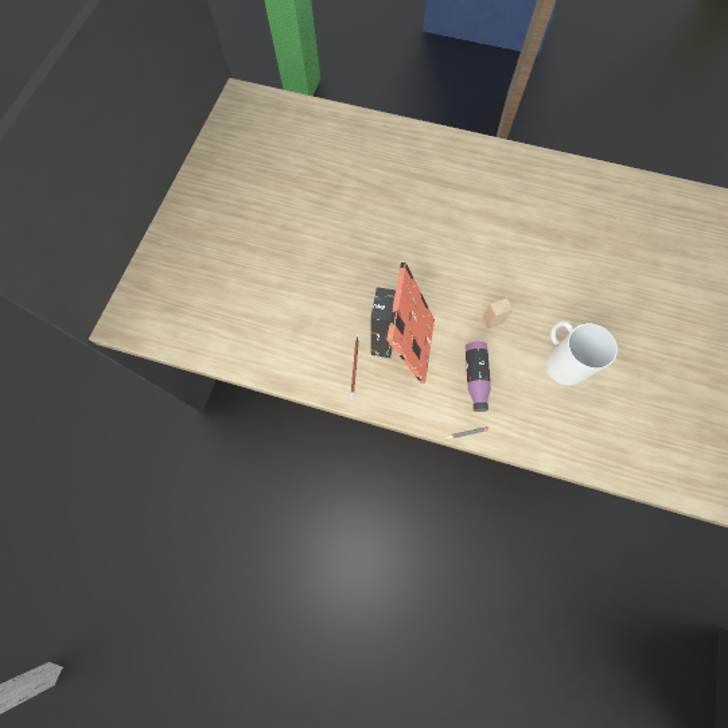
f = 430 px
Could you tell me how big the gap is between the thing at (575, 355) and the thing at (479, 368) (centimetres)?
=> 13 centimeters
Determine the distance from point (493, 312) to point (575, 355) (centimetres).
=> 21 centimeters
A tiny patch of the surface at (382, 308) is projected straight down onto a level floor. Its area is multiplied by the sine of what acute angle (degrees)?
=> 90°
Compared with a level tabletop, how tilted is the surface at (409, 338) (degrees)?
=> 69°
